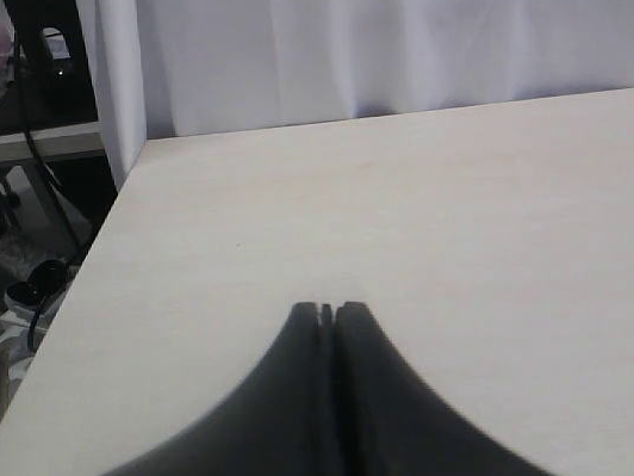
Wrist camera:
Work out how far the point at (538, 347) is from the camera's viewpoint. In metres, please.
About 0.370 m.

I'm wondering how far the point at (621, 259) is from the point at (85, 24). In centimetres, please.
About 54.0 cm.

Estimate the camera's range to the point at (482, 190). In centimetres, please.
About 52.6 cm.

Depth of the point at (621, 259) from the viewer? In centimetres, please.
About 42.8 cm.

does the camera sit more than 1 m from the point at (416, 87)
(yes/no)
No.

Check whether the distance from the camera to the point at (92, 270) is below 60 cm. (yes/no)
Yes.

